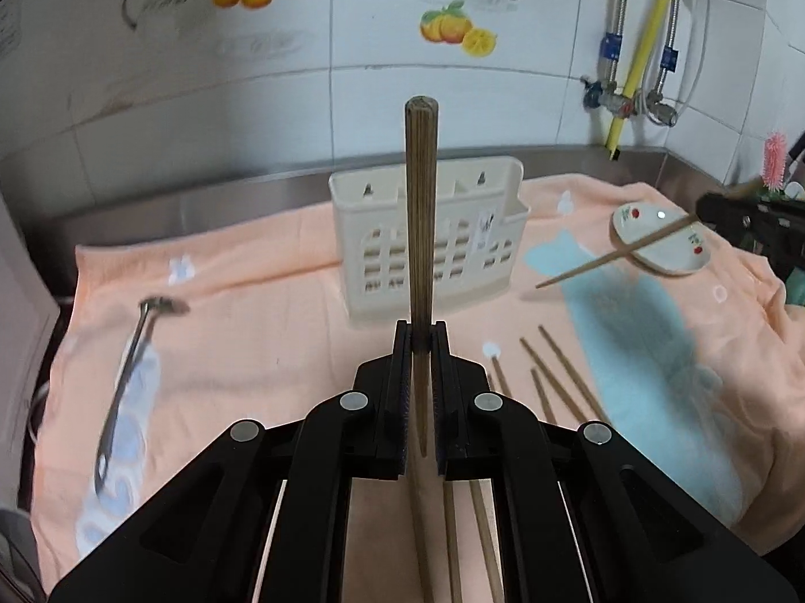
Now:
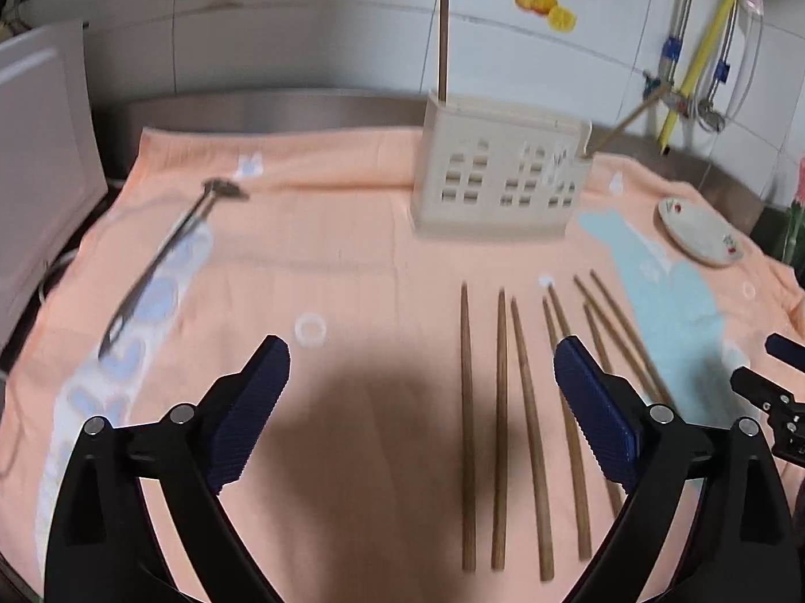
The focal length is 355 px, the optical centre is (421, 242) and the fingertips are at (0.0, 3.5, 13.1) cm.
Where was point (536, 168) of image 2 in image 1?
[462, 240]
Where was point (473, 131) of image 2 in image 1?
[383, 223]
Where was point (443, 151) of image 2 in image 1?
[355, 248]
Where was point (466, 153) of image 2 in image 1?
[381, 245]
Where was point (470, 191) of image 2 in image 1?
[395, 277]
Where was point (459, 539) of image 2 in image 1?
out of view
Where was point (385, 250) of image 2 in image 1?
[321, 349]
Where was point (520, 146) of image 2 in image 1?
[439, 225]
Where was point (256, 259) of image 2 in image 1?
[202, 383]
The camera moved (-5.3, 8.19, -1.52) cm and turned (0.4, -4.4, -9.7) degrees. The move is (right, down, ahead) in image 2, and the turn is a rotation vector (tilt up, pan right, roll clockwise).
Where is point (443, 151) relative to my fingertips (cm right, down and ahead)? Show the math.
In image 1: (355, 248)
Lens distortion: small
With the camera's turn undone = (355, 248) rotated by (-0.4, 4.4, 9.7) degrees = (382, 242)
Disparity in y = 242 - 151 = 91 px
Pixels from centre = 242 - 242 = 0 px
Depth = (focal length * move down - pixels from centre * move ahead) / disparity = (355 * 8.19 - 0 * (-1.52)) / 91 = (2907.45 - 0) / 91 = 2907.45 / 91 = 31.9 cm
Right of the camera ~ 2.0 cm
Down from the camera ~ -8.5 cm
From the fingertips = (right, down, depth) - fingertips = (2.0, -8.5, 31.9) - (0.0, 3.5, 13.1) = (2.0, -12.0, 18.8) cm
If I closed now, would that point be between the fingertips? no
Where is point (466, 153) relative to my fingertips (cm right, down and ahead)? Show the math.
In image 1: (381, 245)
Lens distortion: small
With the camera's turn undone = (381, 245) rotated by (-0.4, 4.4, 9.7) degrees = (408, 243)
Disparity in y = 243 - 153 = 90 px
Pixels from centre = 243 - 242 = 1 px
Depth = (focal length * move down - pixels from centre * move ahead) / disparity = (355 * 8.19 - 1 * (-1.52)) / 90 = (2907.45 - (-1.52)) / 90 = 2908.97 / 90 = 32.3 cm
Right of the camera ~ 4.2 cm
Down from the camera ~ -8.4 cm
From the fingertips = (right, down, depth) - fingertips = (4.2, -8.4, 32.3) - (0.0, 3.5, 13.1) = (4.2, -11.9, 19.2) cm
If I closed now, would that point be between the fingertips? no
